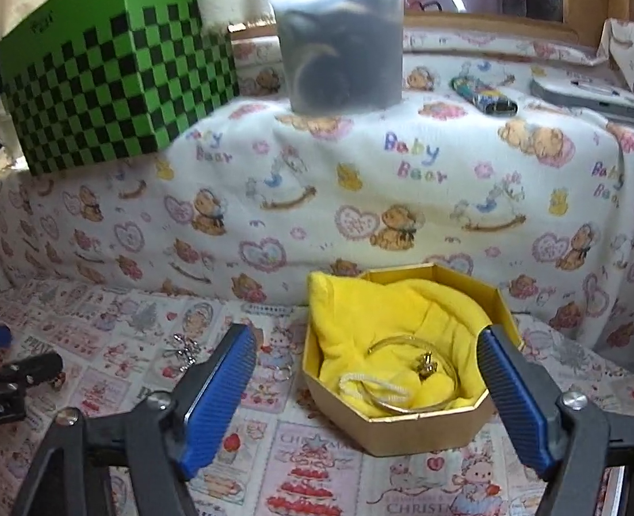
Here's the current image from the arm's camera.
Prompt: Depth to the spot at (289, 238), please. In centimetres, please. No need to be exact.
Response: 24 centimetres

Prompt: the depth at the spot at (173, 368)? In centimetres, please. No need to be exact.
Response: 24 centimetres

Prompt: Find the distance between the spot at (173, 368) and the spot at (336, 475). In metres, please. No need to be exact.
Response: 0.14 metres

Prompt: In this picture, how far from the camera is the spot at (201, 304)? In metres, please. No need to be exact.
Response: 0.29 metres

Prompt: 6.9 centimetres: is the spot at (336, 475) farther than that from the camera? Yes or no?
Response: yes

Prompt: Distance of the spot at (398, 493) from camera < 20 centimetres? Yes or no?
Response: yes

